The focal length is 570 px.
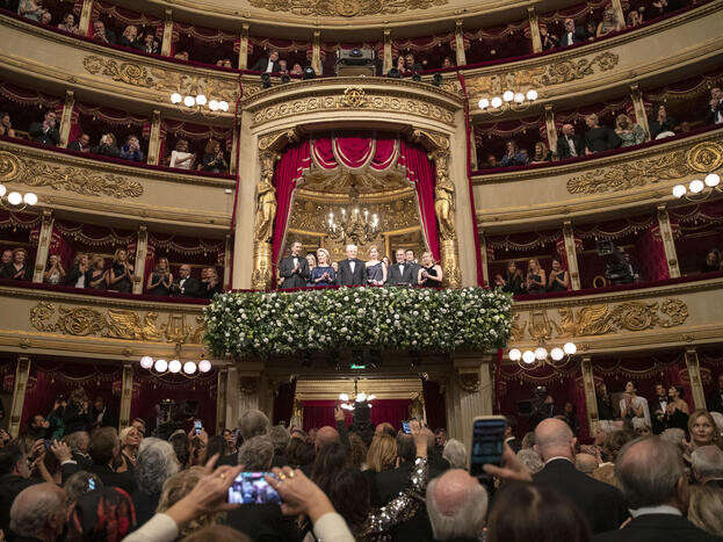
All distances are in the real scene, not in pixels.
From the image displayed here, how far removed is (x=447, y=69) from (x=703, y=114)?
25.3ft

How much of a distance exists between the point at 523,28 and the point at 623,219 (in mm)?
7498

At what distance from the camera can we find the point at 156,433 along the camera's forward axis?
34.7 ft

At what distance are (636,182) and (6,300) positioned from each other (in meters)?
16.0

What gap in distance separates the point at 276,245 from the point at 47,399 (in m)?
6.59

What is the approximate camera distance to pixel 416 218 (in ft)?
57.0

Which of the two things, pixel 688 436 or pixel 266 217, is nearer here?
pixel 688 436

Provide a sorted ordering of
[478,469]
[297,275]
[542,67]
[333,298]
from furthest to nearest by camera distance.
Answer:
[542,67] → [297,275] → [333,298] → [478,469]

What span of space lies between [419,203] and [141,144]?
894cm

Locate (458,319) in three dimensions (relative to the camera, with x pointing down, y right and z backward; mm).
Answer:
(1035, 2070, -12171)

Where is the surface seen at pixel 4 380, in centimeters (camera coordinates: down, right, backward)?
(254, -834, -1333)

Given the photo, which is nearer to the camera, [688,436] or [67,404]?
[688,436]

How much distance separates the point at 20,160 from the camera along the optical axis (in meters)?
14.6

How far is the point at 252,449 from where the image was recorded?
161 inches

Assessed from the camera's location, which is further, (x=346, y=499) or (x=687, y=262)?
(x=687, y=262)

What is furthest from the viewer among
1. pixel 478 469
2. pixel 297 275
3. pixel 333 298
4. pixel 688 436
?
pixel 297 275

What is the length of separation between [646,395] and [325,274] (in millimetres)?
8747

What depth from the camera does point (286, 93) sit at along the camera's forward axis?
15.5m

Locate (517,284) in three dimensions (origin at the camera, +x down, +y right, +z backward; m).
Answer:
(0.38, 4.25, -15.65)

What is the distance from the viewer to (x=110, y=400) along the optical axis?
14637 millimetres

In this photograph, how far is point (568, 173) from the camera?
16.1 metres

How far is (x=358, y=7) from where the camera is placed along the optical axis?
19.6m

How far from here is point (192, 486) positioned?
300cm
